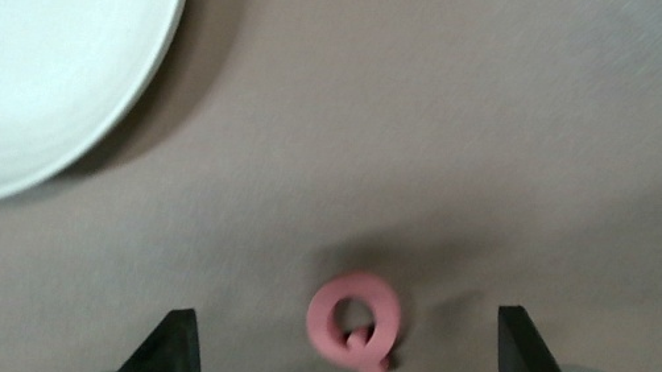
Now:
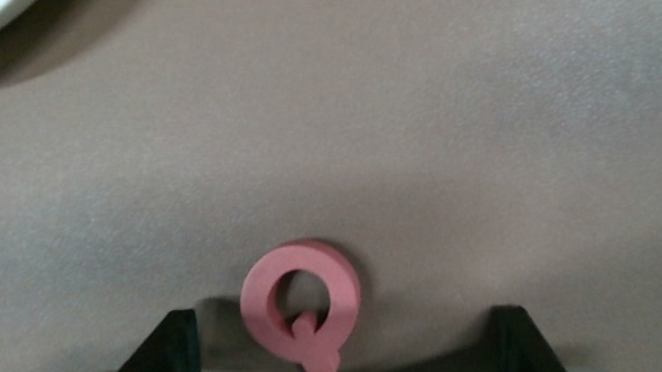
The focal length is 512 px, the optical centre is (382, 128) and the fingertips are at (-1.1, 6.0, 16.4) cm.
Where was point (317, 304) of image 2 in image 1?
[367, 322]
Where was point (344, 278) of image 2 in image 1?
[387, 299]
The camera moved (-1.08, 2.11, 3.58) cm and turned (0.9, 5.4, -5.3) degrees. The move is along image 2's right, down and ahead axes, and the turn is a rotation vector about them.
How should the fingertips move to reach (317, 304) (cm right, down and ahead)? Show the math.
In image 1: (367, 322)
Lens distortion: small
Corrected for the turn = (367, 322) rotated by (-0.9, -5.4, 5.3) degrees = (300, 329)
Shift in y = 329 − 304 = 25 px
Pixels from centre = 329 − 128 = 201 px
Depth = (focal length × move down − pixels from centre × move ahead) / shift = (512 × 2.11 − 201 × 3.58) / 25 = (1080.32 − 719.58) / 25 = 360.74 / 25 = 14.4 cm
Right of the camera = (x − centre x) × depth / focal length = (317 − 382) × 14.4 / 512 = -1.8 cm
Down from the camera = (y − centre y) × depth / focal length = (304 − 128) × 14.4 / 512 = 5.0 cm
From the fingertips = (right, down, depth) − fingertips = (-1.8, 5.0, 14.4) − (-1.1, 6.0, 16.4) = (-0.7, -1.0, -2.0) cm
Between the fingers? maybe
